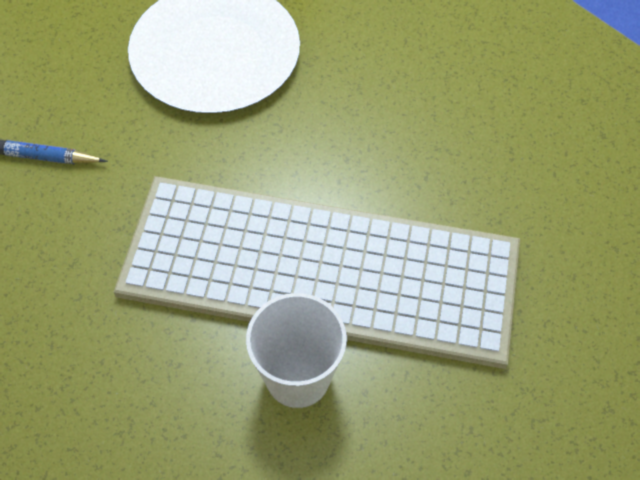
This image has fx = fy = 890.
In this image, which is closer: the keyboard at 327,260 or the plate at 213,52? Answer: The keyboard.
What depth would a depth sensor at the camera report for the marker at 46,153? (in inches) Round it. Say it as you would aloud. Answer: Thirty-five inches.
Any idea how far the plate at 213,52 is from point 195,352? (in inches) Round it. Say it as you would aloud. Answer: Fourteen inches.
